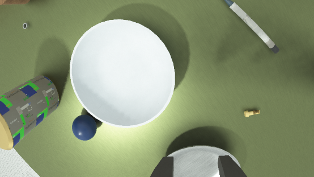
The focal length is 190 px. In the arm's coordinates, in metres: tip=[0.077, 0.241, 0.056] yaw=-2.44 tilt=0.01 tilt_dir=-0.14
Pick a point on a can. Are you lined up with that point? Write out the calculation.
Can: at (25, 109)
Going straight down, the gripper lands at: (191, 98)
Gap right in the image ≈ -0.211 m
Gap up in the image ≈ 0.018 m (measured in the arm's xy plane; from this camera angle, the point appears below the landing spot)
Image right, in the arm's axes = (cos(yaw), sin(yaw)) = (cos(-2.44), sin(-2.44)) = (-0.764, -0.645)
Image up, in the arm's axes = (-sin(yaw), cos(yaw)) = (0.645, -0.764)
Move = gap right · image right + gap up · image up = -0.211 · (-0.764, -0.645) + 0.018 · (0.645, -0.764) = (0.173, 0.122) m
New position = tip + move = (0.077, 0.241) + (0.173, 0.122) = (0.250, 0.363) m
Distance to move = √(0.173² + 0.122²) = 0.212 m
Lined up (within 0.02 m)? 0.212 ≥ 0.02, so no
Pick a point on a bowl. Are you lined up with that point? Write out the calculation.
Bowl: at (122, 74)
Going straight down, the gripper lands at: (191, 98)
Gap right in the image ≈ -0.092 m
Gap up in the image ≈ 0.038 m
Image right, in the arm's axes = (cos(yaw), sin(yaw)) = (cos(-2.44), sin(-2.44)) = (-0.764, -0.645)
Image up, in the arm's axes = (-sin(yaw), cos(yaw)) = (0.645, -0.764)
Move = gap right · image right + gap up · image up = -0.092 · (-0.764, -0.645) + 0.038 · (0.645, -0.764) = (0.095, 0.030) m
New position = tip + move = (0.077, 0.241) + (0.095, 0.030) = (0.172, 0.271) m
Distance to move = √(0.095² + 0.030²) = 0.100 m
Lined up (within 0.02 m)? 0.100 ≥ 0.02, so no
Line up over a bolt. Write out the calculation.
Bolt: at (251, 113)
Going straight down, the gripper lands at: (191, 98)
Gap right in the image ≈ 0.088 m
Gap up in the image ≈ -0.018 m
Image right, in the arm's axes = (cos(yaw), sin(yaw)) = (cos(-2.44), sin(-2.44)) = (-0.764, -0.645)
Image up, in the arm's axes = (-sin(yaw), cos(yaw)) = (0.645, -0.764)
Move = gap right · image right + gap up · image up = 0.088 · (-0.764, -0.645) + (-0.018) · (0.645, -0.764) = (-0.079, -0.043) m
New position = tip + move = (0.077, 0.241) + (-0.079, -0.043) = (-0.002, 0.198) m
Distance to move = √((-0.079)² + (-0.043)²) = 0.090 m
Already lined up (within 0.02 m)? 0.090 ≥ 0.02, so no
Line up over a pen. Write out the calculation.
Pen: at (251, 24)
Going straight down, the gripper lands at: (191, 98)
Gap right in the image ≈ 0.074 m
Gap up in the image ≈ 0.104 m
Image right, in the arm's axes = (cos(yaw), sin(yaw)) = (cos(-2.44), sin(-2.44)) = (-0.764, -0.645)
Image up, in the arm's axes = (-sin(yaw), cos(yaw)) = (0.645, -0.764)
Move = gap right · image right + gap up · image up = 0.074 · (-0.764, -0.645) + 0.104 · (0.645, -0.764) = (0.011, -0.127) m
New position = tip + move = (0.077, 0.241) + (0.011, -0.127) = (0.088, 0.114) m
Distance to move = √(0.011² + (-0.127)²) = 0.127 m
Already lined up (within 0.02 m)? 0.127 ≥ 0.02, so no
